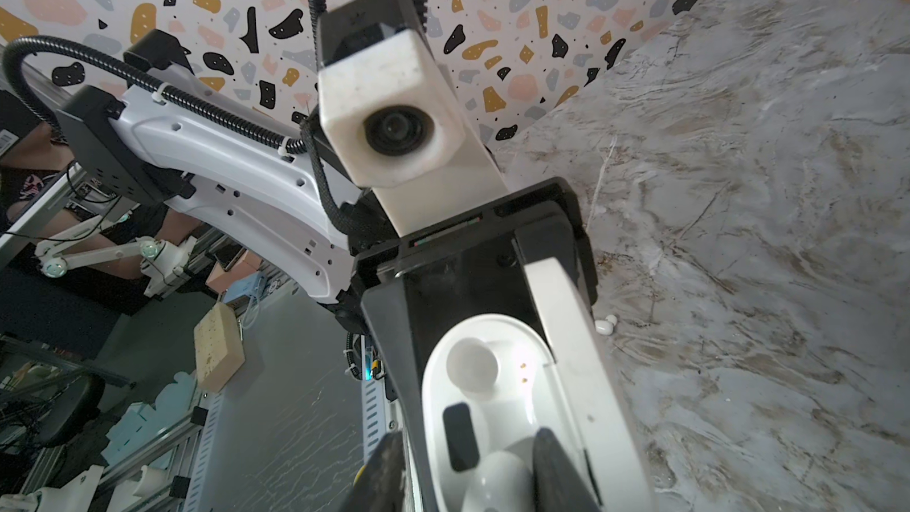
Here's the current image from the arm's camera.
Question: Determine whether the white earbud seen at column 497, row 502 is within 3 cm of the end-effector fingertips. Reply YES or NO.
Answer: YES

